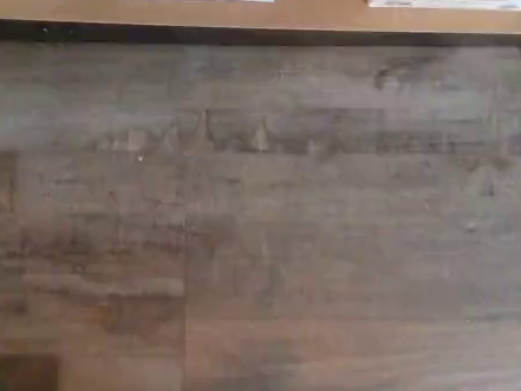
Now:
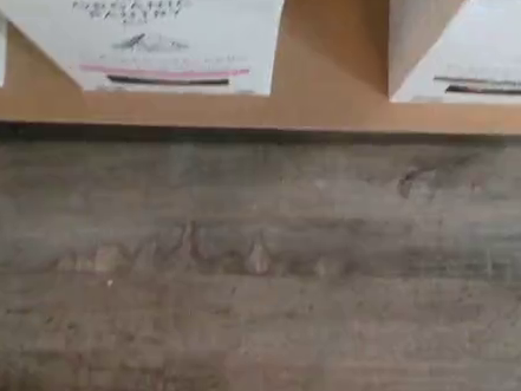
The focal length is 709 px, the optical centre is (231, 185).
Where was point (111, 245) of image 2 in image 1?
[141, 129]
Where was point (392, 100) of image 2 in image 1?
[371, 5]
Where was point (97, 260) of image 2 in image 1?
[129, 141]
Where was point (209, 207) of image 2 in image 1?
[221, 98]
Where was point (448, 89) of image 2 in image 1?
out of view
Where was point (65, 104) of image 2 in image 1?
[108, 8]
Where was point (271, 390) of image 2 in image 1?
[271, 242]
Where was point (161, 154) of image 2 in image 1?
[180, 54]
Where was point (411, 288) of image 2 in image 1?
[383, 162]
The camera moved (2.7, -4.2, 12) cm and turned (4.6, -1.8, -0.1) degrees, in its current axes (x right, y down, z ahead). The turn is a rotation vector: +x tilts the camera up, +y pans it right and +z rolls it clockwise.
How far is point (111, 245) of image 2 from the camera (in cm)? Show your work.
In image 1: (141, 129)
Lens distortion: small
With the camera's turn undone = (141, 129) rotated by (-4.6, 1.8, 0.1) degrees = (164, 186)
Shift in y = 186 - 245 = -59 px
Pixels from centre = 186 - 185 = 1 px
Depth = (focal length * move down - pixels from centre * move ahead) / shift = (709 * (-4.2) - 1 * 12) / (-59) = (-2977.8 - 12) / (-59) = -2989.8 / (-59) = 50.7 cm
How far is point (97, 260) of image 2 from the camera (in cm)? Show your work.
In image 1: (129, 141)
Lens distortion: small
With the camera's turn undone = (129, 141) rotated by (-4.6, 1.8, 0.1) degrees = (152, 198)
Shift in y = 198 - 260 = -62 px
Pixels from centre = 198 - 185 = 13 px
Depth = (focal length * move down - pixels from centre * move ahead) / shift = (709 * (-4.2) - 13 * 12) / (-62) = (-2977.8 - 156) / (-62) = -3133.8 / (-62) = 50.5 cm
